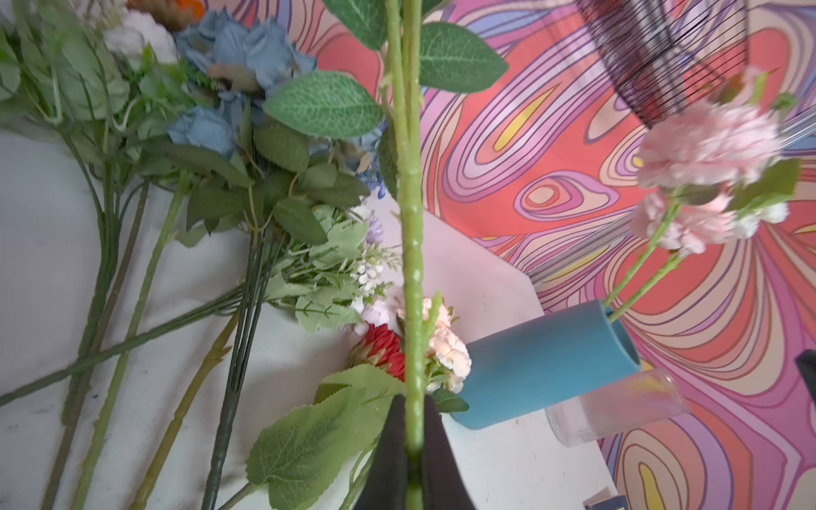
[request] what is distance of the blue vase at (562, 355) to the camera
A rough figure will do.
[reply] 29 cm
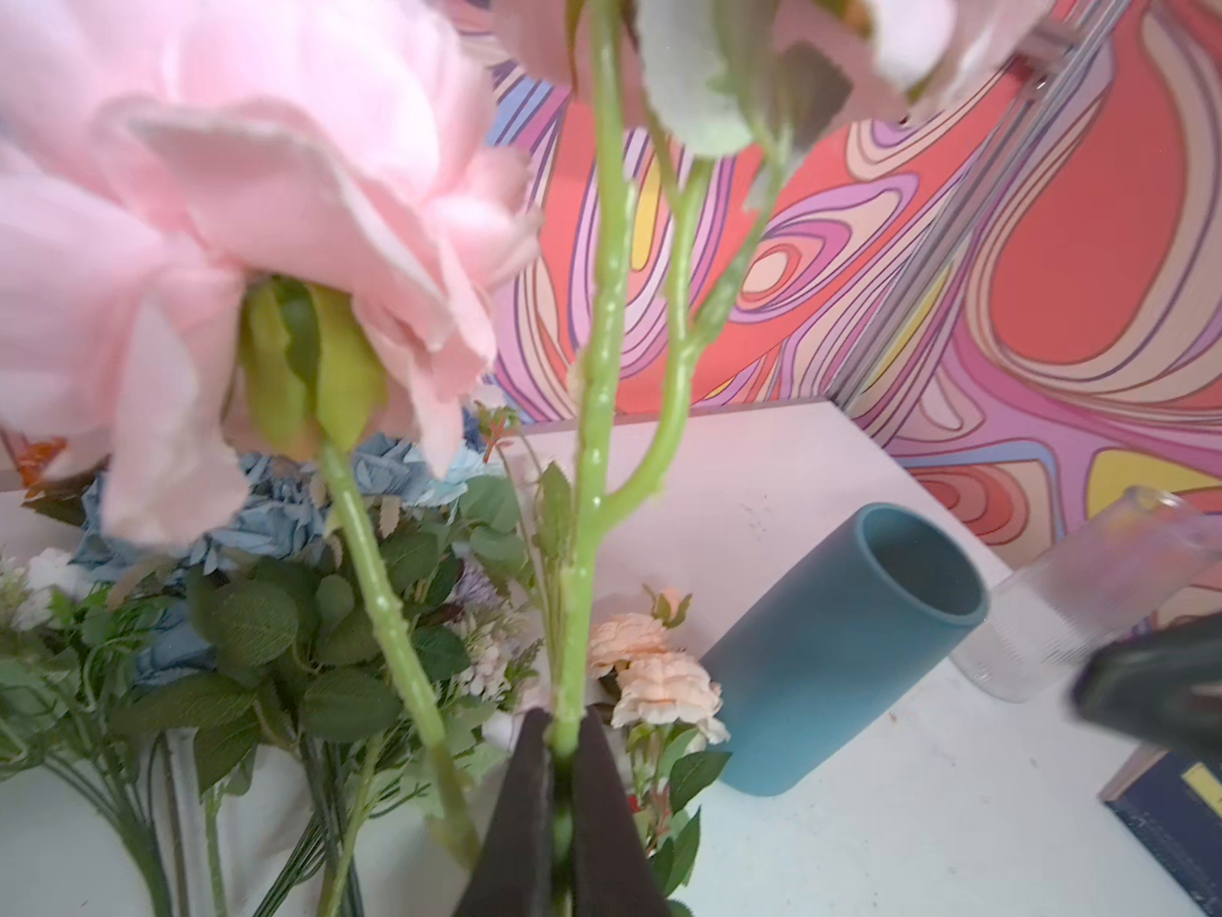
[request] what is distance of the thick pale green flower stem at (443, 769) to the camera
A rough figure will do.
[reply] 9 cm
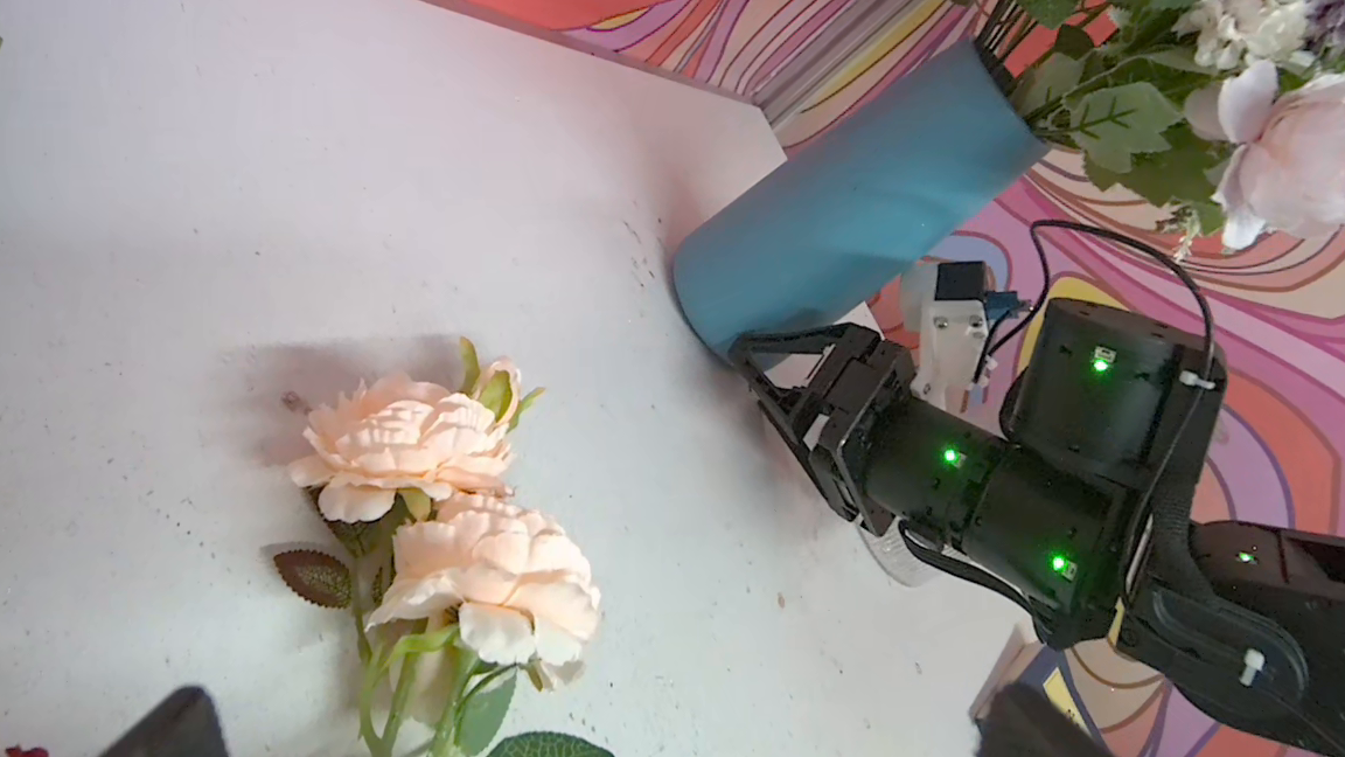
[request] what is distance of the blue vase at (893, 176) to the camera
A rough figure will do.
[reply] 41 cm
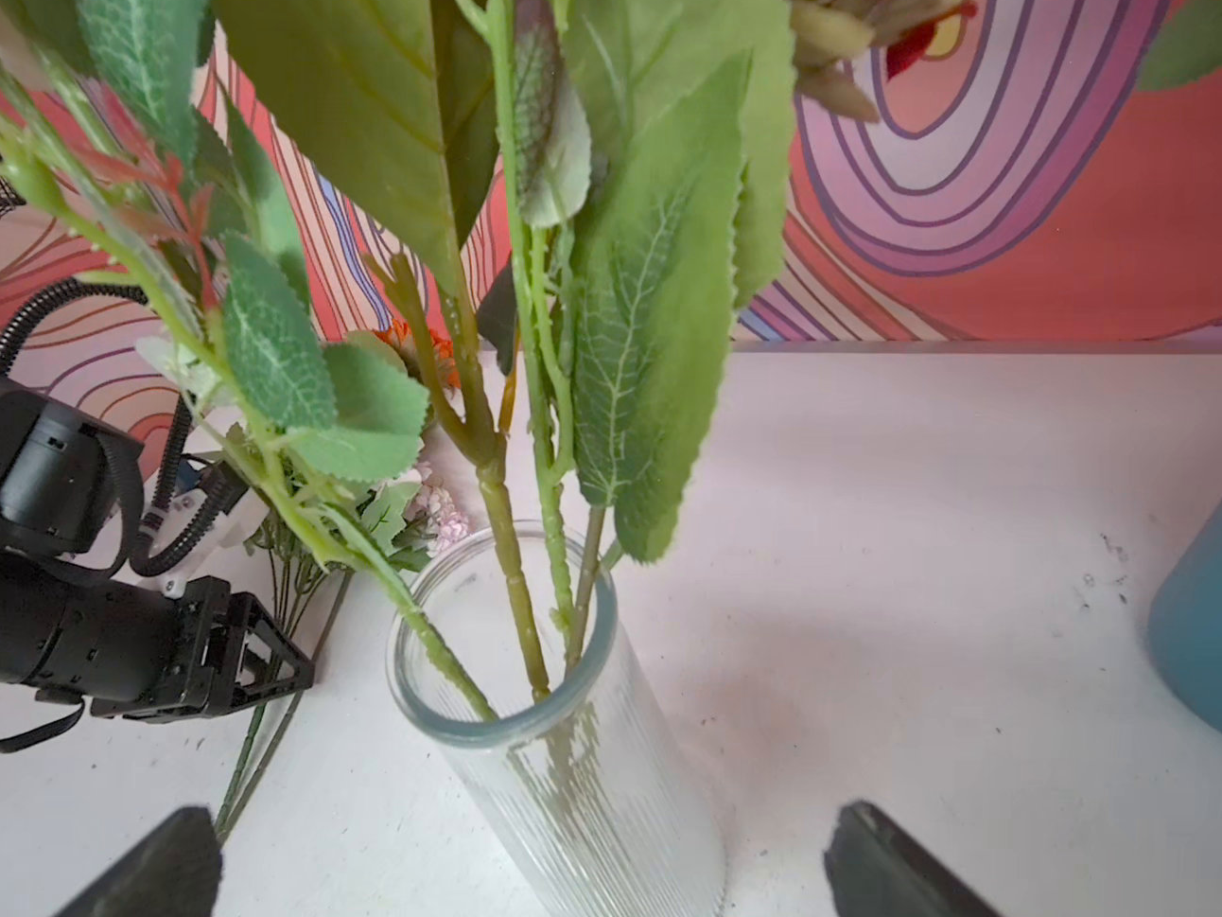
[request] what is distance of the leaf at (271, 345) to the camera
A rough figure will do.
[reply] 12 cm
